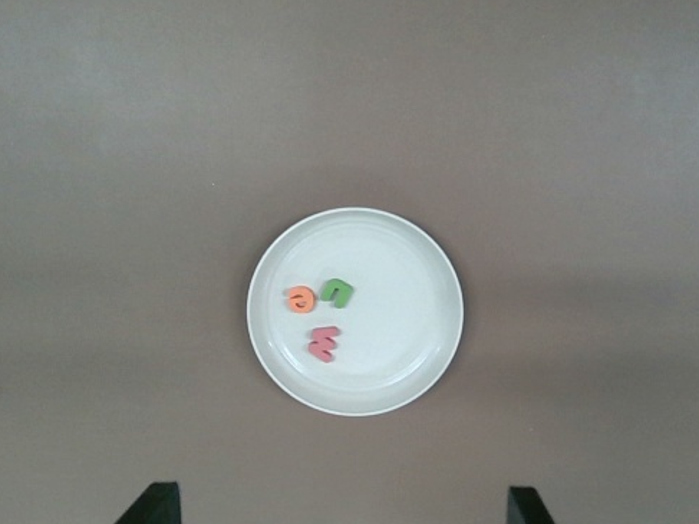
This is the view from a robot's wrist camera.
Compute the depth of the beige plate at column 396, row 375 in camera coordinates. In mm, please. Say it as you would aloud.
Five hundred thirty-four millimetres.
Let me know the depth of the spot at pixel column 62, row 228. In mm, please. Say it as you would aloud.
Five hundred thirty-five millimetres.
How far is the spot at pixel column 457, row 339 from where the picture was taken, in mm? Say it as you would aloud.
Five hundred eight millimetres.
